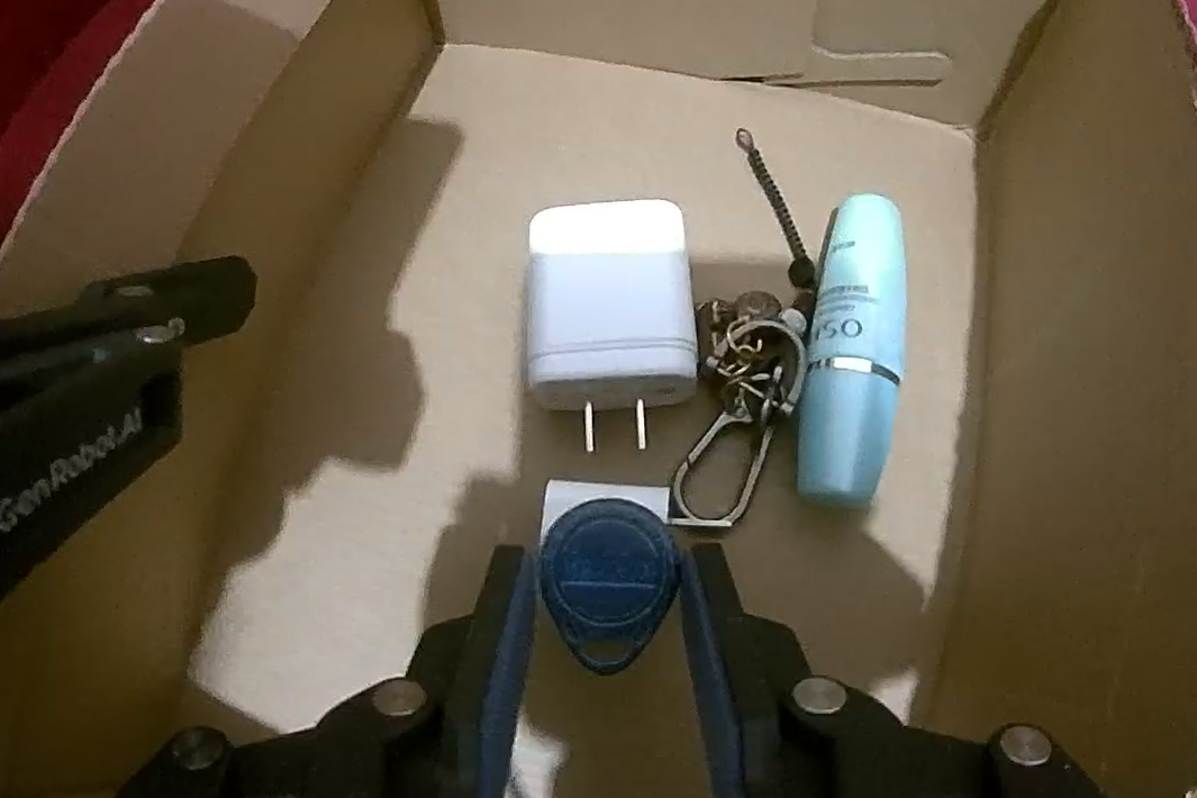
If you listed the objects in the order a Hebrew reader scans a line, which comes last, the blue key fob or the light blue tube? the blue key fob
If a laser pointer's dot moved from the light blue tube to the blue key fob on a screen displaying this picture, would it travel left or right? left
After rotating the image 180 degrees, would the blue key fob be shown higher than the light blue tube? yes
